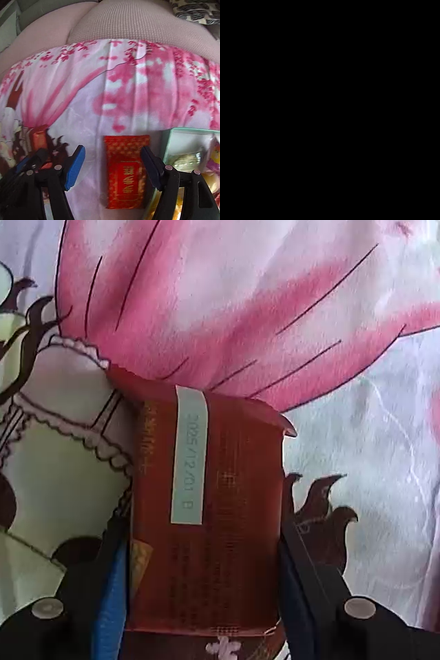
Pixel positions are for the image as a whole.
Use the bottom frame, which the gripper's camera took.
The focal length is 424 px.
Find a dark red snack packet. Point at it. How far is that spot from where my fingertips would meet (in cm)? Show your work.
Where the fingertips would meet: at (197, 532), depth ≈ 13.1 cm
Dark red snack packet: at (206, 520), depth ≈ 10.8 cm
Ahead = object depth − fingertip depth = 10.8 − 13.1 = -2.3 cm
Right of the fingertips ≈ 0.2 cm
Down from the fingertips ≈ -0.9 cm
Distance = √(ahead² + right² + down²) = √((-2.3)² + 0.2² + (-0.9)²) = 2.5 cm
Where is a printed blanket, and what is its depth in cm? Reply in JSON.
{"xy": [268, 279], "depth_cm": 15.9}
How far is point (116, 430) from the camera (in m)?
0.128
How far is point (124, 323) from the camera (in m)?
0.135
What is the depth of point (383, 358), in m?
0.172
